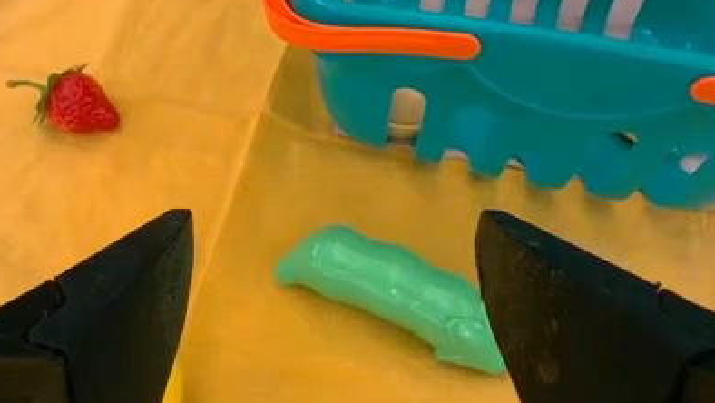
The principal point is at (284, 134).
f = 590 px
Question: Position of the green pod w.r.t. the fingertips, camera axes x right, y up, z backward, in mm.
Answer: (28, -40, -104)

